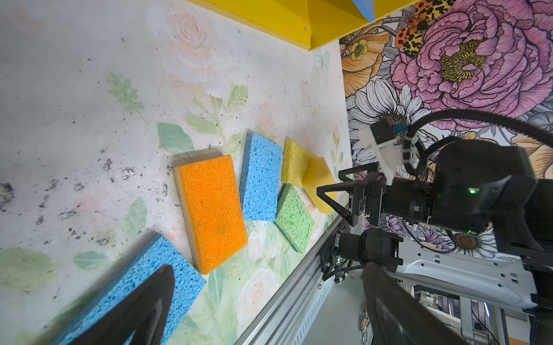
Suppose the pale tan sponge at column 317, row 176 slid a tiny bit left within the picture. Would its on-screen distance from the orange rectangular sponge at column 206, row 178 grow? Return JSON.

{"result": "no"}

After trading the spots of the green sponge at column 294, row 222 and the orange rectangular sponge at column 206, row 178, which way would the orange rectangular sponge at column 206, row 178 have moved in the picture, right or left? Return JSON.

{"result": "right"}

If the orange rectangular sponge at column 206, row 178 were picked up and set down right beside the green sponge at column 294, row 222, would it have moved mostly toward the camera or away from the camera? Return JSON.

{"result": "away from the camera"}

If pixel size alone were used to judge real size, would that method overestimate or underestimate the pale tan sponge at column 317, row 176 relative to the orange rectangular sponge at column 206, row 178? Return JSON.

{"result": "underestimate"}

